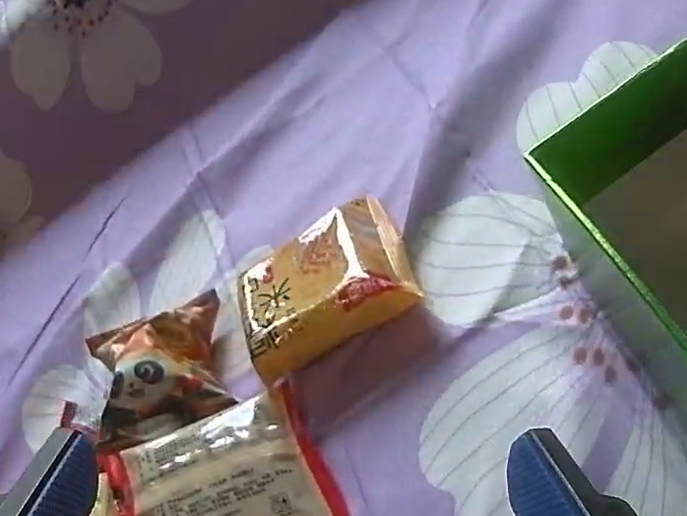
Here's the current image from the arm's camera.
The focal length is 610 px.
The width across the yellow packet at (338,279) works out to eight centimetres.
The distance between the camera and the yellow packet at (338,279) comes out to twenty-six centimetres.
